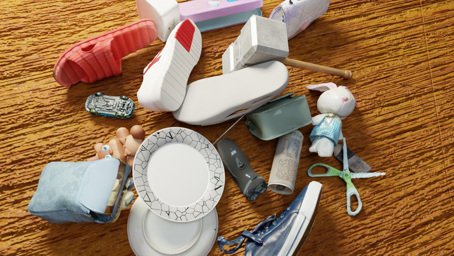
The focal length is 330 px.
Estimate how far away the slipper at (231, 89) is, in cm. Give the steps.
Edges: (172, 112), (288, 81)
Real size across the view: about 25.4 cm
Size in the image = sqrt((288 - 172)^2 + (112 - 81)^2) = 120 px
Distance from the camera = focal length * real size / size in the image = 330 * 25.4 / 120 = 69.8 cm
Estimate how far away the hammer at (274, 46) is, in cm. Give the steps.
Edges: (222, 68), (352, 73)
Real size across the view: about 30.0 cm
Size in the image = sqrt((352 - 222)^2 + (73 - 68)^2) = 130 px
Distance from the camera = focal length * real size / size in the image = 330 * 30.0 / 130 = 76.2 cm
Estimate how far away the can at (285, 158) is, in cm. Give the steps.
Edges: (294, 130), (281, 194)
Real size across the view: about 13.9 cm
Size in the image = sqrt((294 - 281)^2 + (194 - 130)^2) = 65 px
Distance from the camera = focal length * real size / size in the image = 330 * 13.9 / 65 = 70.6 cm
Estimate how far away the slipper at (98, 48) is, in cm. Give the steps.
Edges: (53, 75), (156, 36)
Real size across the view: about 24.1 cm
Size in the image = sqrt((156 - 53)^2 + (75 - 36)^2) = 110 px
Distance from the camera = focal length * real size / size in the image = 330 * 24.1 / 110 = 72.3 cm
